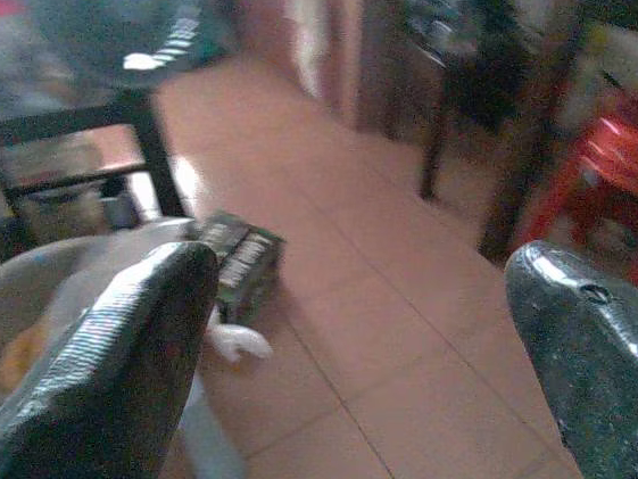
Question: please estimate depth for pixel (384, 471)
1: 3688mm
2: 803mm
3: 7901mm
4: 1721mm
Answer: 2

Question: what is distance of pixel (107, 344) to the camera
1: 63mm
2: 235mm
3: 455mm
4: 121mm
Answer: 1

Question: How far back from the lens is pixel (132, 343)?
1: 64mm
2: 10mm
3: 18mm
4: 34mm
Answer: 1

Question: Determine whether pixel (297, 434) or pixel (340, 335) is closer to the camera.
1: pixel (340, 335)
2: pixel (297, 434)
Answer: 2

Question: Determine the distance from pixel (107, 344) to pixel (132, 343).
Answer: 3mm

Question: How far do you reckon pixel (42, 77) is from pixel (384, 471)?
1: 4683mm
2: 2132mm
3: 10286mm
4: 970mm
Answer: 4

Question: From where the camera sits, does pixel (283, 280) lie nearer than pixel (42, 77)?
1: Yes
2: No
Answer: 2

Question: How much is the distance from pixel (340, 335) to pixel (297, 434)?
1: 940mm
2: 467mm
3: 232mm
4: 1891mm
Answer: 3

